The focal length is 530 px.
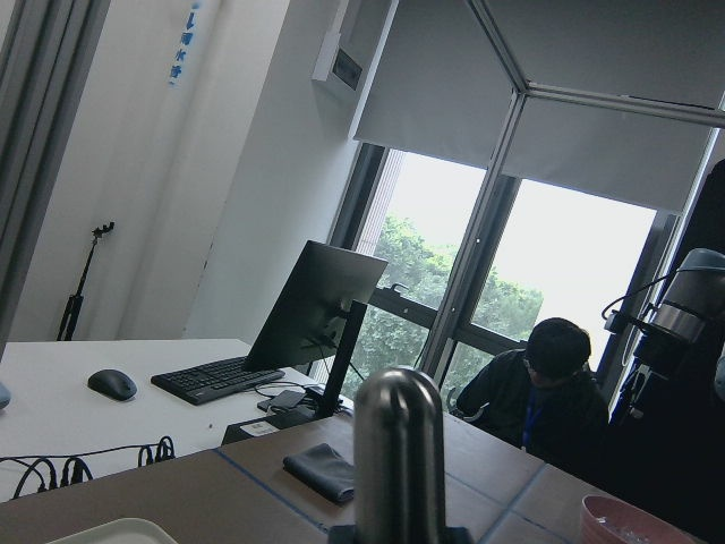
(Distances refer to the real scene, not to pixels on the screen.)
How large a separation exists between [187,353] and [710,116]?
1.517 m

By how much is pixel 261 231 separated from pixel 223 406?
1.505m

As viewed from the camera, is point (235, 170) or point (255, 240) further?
point (255, 240)

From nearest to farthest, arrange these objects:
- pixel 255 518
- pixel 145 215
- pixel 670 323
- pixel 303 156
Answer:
pixel 255 518 < pixel 670 323 < pixel 145 215 < pixel 303 156

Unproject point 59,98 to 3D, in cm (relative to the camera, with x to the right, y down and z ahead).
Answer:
(-26.6, -15.5, 46.0)

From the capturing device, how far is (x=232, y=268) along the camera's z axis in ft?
8.465

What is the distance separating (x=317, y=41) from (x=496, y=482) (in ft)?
7.208

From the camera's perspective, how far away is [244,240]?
8.485 feet

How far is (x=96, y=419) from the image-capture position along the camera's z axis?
101.2 cm

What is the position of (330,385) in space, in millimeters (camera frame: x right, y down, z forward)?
(-84, 282, 1343)

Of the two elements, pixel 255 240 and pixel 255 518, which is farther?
pixel 255 240

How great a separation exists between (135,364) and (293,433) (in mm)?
574

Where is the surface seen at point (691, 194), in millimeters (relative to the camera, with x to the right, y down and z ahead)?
(1439, -354, 2302)

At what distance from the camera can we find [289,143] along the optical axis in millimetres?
2633

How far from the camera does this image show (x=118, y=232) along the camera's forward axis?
2611mm

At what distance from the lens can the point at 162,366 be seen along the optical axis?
4.581ft

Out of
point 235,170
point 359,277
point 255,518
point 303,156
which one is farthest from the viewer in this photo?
point 303,156

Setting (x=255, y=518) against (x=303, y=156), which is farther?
(x=303, y=156)

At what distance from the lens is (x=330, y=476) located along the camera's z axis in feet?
2.789

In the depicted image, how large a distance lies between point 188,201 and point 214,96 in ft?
1.636

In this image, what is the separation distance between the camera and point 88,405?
1058mm

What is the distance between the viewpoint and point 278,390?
4.942ft

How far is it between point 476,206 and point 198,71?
65.38 inches
